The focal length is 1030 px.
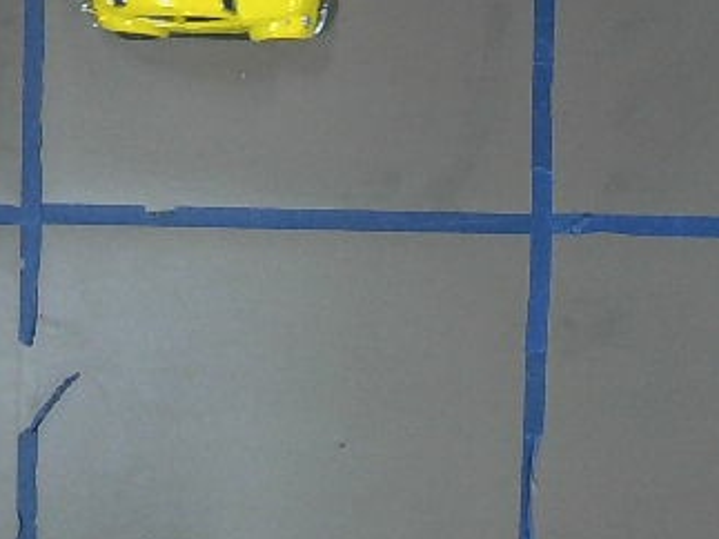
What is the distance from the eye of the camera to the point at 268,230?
50.1 centimetres

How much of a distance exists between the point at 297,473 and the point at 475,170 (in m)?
0.171

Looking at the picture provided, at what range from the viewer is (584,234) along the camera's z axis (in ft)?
1.606

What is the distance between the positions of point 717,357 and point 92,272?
1.001ft

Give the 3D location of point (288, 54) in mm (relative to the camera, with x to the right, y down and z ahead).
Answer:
(-34, -103, 491)

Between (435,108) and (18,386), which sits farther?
(18,386)

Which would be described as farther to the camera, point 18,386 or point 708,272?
point 18,386

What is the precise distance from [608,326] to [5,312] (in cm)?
29.2

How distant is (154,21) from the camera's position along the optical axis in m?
0.474

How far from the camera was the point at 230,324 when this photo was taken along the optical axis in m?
0.508

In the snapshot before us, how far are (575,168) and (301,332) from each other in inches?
6.07

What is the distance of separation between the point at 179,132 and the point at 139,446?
0.154 m

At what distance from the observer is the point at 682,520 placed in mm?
503

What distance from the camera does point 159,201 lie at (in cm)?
50.4

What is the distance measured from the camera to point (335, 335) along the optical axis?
0.505m

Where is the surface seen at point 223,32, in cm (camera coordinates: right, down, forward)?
(-6.3, -11.0, 47.8)

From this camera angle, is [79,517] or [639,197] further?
[79,517]

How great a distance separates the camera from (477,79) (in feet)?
1.590

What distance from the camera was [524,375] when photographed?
0.500m

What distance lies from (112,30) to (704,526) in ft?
1.216

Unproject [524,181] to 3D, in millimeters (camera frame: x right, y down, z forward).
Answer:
(79, -42, 489)
